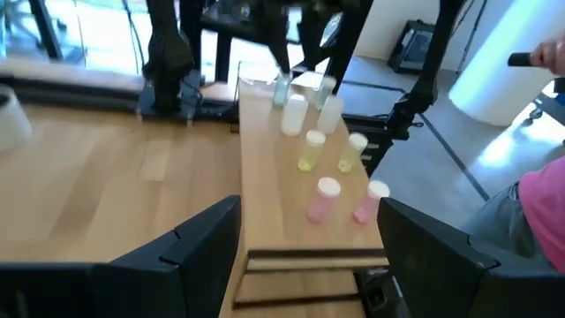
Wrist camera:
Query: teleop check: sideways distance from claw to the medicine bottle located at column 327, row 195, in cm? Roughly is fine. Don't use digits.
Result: right four centimetres
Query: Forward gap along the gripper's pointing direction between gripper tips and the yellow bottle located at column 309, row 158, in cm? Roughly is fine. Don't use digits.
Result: twenty-nine centimetres
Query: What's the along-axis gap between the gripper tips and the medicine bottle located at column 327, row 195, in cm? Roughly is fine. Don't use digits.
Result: nineteen centimetres
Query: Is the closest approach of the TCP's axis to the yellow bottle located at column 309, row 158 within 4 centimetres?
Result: no
